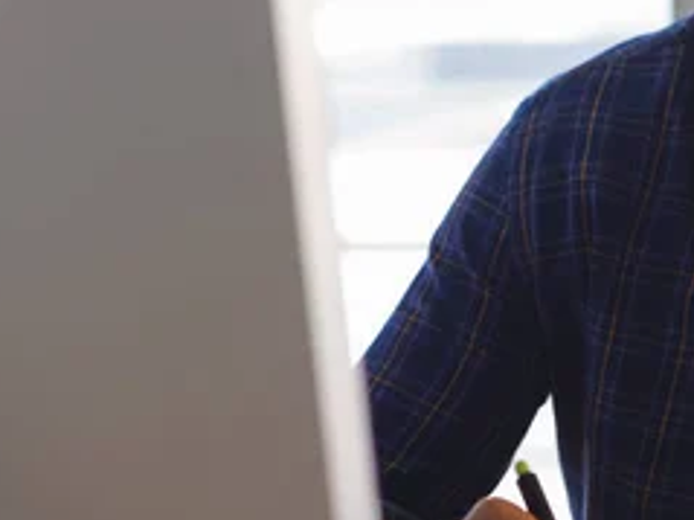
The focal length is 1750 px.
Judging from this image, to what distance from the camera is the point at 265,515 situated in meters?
0.61

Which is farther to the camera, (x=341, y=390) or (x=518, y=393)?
(x=518, y=393)

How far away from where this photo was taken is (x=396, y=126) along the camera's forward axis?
331 centimetres

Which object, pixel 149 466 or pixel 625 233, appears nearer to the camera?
pixel 149 466

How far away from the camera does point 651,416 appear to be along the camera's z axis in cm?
151

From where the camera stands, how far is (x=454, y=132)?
328cm

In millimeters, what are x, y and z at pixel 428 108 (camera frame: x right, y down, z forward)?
(151, -279, 3242)

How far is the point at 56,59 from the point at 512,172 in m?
1.01

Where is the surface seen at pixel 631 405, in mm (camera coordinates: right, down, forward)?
(249, 127, 1523)

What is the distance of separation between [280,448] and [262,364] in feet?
0.10

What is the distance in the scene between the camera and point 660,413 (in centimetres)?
151

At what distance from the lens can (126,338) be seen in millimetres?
634

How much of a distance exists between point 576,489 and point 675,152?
12.7 inches

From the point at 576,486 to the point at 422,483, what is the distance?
16cm

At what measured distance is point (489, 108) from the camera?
3.17 m

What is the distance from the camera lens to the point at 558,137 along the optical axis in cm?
162

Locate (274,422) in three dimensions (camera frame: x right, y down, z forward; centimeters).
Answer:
(-2, 5, 60)

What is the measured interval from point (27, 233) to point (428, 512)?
0.91 meters

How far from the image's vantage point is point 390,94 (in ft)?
10.7

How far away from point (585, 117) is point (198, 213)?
1061mm
